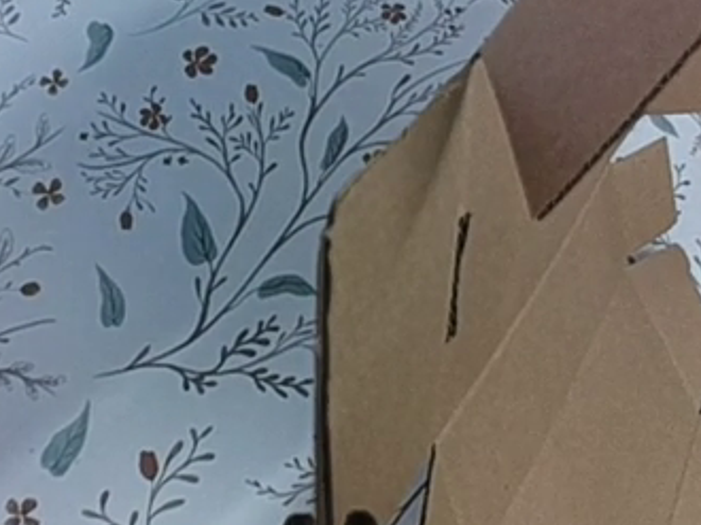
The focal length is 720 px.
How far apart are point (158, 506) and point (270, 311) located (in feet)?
0.300

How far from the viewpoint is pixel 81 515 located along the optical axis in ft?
0.837

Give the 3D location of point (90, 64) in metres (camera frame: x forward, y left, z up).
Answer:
(0.308, 0.120, 0.089)

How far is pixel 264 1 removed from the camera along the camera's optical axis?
34.0cm

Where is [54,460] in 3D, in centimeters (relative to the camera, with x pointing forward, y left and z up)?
(25.8, 11.3, -7.9)

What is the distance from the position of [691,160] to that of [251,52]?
24.8cm

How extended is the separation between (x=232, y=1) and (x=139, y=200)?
114 millimetres

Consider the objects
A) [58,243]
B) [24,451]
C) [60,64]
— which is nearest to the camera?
[24,451]

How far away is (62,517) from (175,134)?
16.8 cm

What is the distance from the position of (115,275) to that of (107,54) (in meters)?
0.106

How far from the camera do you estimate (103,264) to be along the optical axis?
0.285 metres

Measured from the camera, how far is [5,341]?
0.873 feet

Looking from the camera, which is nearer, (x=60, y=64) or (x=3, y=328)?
(x=3, y=328)

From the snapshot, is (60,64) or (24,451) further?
(60,64)

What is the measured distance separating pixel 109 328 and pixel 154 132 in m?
0.089

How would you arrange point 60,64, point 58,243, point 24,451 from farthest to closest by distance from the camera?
point 60,64 > point 58,243 > point 24,451

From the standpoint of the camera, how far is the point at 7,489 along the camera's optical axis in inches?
9.85

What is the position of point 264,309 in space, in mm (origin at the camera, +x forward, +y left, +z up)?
(296, 35, -19)

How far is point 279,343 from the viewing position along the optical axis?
0.293 meters

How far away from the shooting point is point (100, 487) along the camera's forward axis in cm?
26.0

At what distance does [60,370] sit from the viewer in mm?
269

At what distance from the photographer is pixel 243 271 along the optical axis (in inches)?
11.75

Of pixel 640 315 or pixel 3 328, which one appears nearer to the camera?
pixel 3 328
